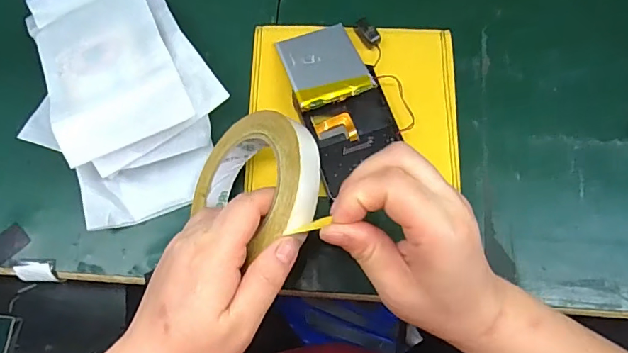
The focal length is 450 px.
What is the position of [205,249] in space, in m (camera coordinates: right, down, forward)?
(-0.061, 0.041, 0.251)

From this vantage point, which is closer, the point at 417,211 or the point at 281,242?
the point at 417,211

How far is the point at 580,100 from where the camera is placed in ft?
1.245

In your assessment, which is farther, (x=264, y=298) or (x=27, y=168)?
(x=27, y=168)

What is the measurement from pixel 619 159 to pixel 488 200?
11.7 cm

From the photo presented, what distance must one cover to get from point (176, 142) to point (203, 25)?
122mm

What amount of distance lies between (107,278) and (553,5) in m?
0.454

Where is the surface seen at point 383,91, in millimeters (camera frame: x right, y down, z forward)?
(57, -70, 366)

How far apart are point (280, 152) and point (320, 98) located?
0.262 feet

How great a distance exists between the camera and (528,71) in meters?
0.388

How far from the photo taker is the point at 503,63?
389mm

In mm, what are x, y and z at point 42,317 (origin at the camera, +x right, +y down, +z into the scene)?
(-644, 336, 1062)

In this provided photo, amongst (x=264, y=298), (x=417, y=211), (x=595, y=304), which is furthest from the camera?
(x=595, y=304)

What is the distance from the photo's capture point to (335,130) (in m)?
0.365

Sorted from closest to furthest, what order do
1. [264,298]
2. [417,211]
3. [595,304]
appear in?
[417,211] → [264,298] → [595,304]

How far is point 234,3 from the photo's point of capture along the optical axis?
409mm

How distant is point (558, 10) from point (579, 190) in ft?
0.560

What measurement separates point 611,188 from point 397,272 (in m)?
0.232

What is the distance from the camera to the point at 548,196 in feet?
1.179

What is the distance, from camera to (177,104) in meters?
0.321

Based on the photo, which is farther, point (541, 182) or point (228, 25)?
point (228, 25)

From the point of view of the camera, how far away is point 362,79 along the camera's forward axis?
35.4cm

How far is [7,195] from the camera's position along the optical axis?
1.189ft
